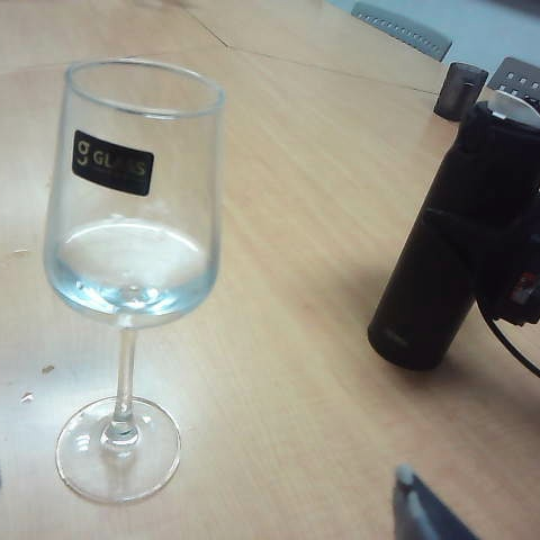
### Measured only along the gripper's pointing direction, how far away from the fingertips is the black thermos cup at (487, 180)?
247 millimeters

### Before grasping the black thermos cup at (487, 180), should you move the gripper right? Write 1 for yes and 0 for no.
1

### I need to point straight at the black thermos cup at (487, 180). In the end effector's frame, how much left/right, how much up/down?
160 millimeters right, 27 millimeters down

